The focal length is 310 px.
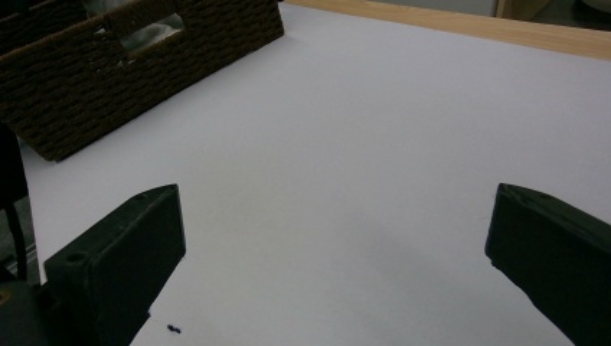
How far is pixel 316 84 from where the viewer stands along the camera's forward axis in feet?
1.249

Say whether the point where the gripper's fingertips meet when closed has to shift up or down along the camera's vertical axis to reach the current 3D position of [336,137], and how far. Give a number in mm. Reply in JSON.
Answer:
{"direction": "up", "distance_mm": 41}

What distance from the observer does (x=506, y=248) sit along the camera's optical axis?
0.084 metres

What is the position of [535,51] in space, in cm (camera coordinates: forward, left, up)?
(32.7, -24.2, 12.8)

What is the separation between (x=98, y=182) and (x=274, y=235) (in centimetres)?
23.2

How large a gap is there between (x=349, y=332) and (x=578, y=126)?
9.53 inches

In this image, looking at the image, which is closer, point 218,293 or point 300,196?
point 218,293

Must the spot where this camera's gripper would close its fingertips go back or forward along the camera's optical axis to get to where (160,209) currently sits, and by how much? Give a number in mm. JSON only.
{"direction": "back", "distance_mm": 33}

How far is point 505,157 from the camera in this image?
9.62 inches

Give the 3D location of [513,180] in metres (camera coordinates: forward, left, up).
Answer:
(0.229, -0.153, -0.006)

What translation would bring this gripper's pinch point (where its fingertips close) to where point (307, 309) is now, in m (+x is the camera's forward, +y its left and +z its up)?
(0.087, 0.007, -0.080)

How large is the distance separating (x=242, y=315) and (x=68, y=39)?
35.1 cm

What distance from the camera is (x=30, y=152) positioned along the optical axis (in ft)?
1.415

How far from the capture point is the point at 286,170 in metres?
0.290

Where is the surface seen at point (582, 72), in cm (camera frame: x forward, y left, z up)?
(28.8, -25.7, 9.2)

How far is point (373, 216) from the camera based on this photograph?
235 millimetres

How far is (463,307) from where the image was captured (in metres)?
0.179

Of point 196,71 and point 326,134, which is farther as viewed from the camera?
point 196,71

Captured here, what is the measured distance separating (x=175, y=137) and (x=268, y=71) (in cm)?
15.6

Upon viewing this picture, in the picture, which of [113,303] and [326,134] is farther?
[326,134]

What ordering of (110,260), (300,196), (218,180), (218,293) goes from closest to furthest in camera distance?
(110,260) < (218,293) < (300,196) < (218,180)

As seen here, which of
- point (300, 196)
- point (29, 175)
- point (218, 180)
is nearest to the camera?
point (300, 196)

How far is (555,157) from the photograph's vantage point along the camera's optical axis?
234 mm

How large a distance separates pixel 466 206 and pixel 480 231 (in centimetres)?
2.1

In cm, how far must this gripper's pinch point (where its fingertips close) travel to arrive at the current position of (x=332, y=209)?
13.8

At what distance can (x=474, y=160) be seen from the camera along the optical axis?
24.9cm

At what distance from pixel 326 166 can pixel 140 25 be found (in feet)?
0.959
